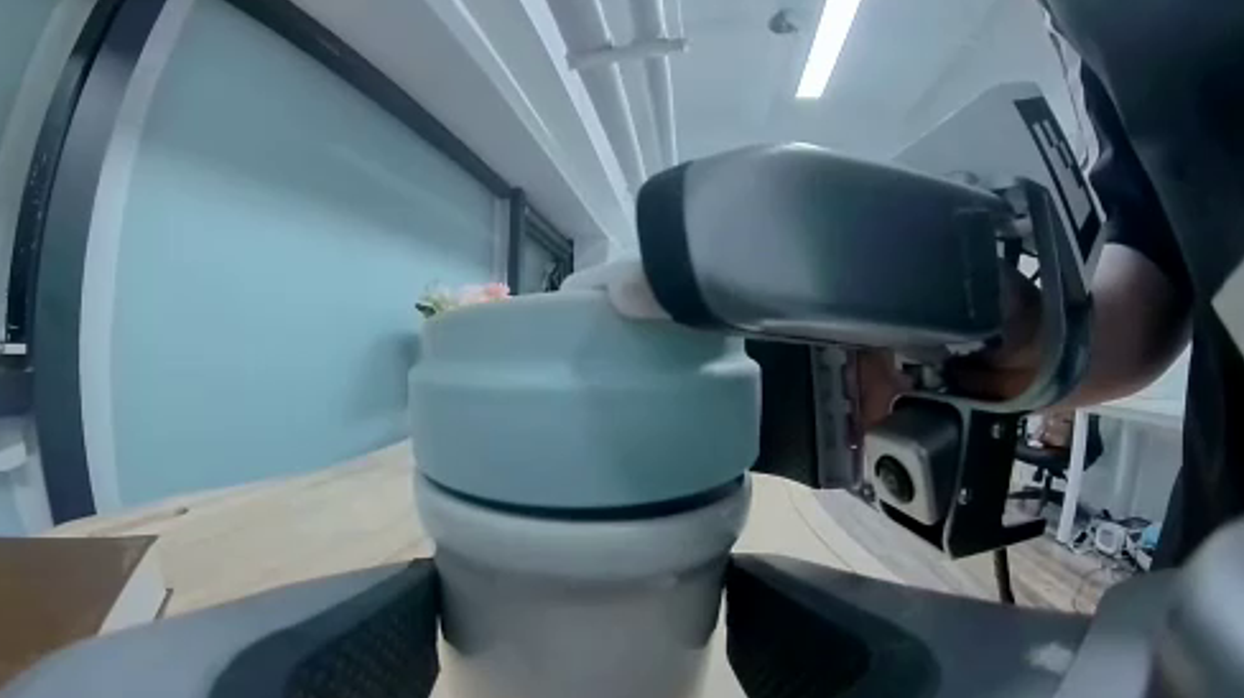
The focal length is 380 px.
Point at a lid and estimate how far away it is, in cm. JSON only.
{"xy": [546, 401], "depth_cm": 6.1}
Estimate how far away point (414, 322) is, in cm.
128.6
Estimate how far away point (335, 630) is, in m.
0.051
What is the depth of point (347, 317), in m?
1.001
